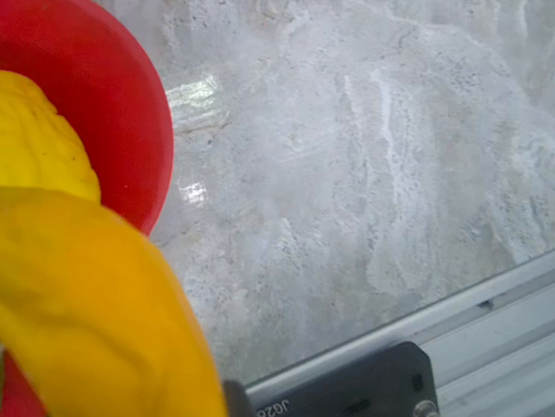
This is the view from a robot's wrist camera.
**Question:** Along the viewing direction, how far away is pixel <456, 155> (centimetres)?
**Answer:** 28.4cm.

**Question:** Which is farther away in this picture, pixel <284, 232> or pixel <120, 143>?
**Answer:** Pixel <284, 232>.

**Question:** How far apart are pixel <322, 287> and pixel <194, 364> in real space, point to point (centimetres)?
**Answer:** 19.9cm.

